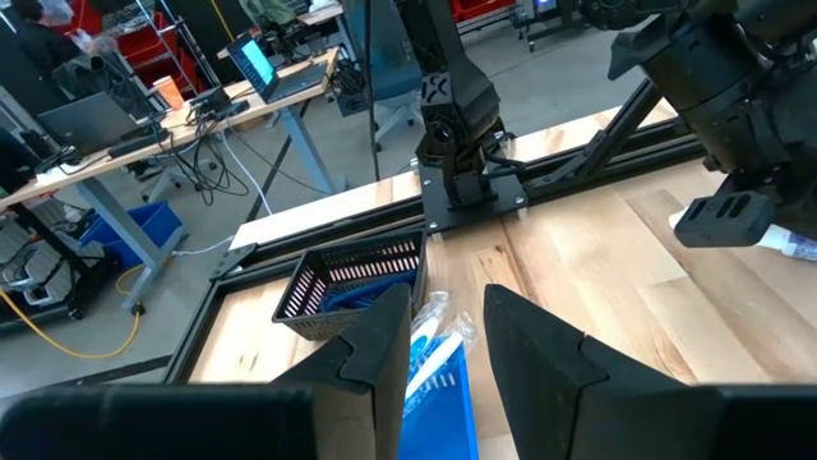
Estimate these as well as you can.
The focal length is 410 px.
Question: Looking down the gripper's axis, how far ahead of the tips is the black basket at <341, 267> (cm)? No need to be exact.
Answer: 36cm

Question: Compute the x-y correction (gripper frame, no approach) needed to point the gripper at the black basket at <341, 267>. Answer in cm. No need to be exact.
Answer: left: 10cm, down: 16cm

